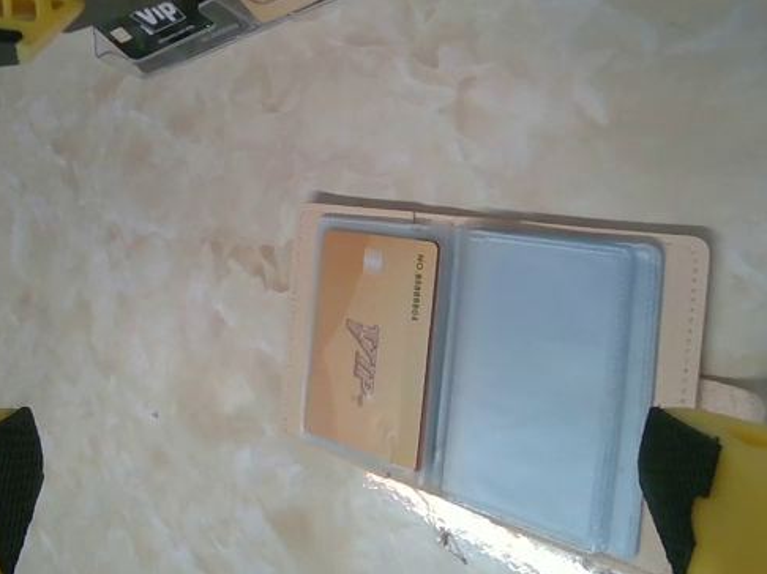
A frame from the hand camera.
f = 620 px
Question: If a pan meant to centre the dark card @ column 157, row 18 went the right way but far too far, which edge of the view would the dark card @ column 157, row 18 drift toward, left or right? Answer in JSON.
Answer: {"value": "right"}

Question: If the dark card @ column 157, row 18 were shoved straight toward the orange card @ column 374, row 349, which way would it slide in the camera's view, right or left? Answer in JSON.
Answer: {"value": "right"}

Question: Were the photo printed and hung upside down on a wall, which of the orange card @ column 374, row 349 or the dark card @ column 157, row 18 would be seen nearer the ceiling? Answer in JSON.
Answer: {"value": "the orange card"}

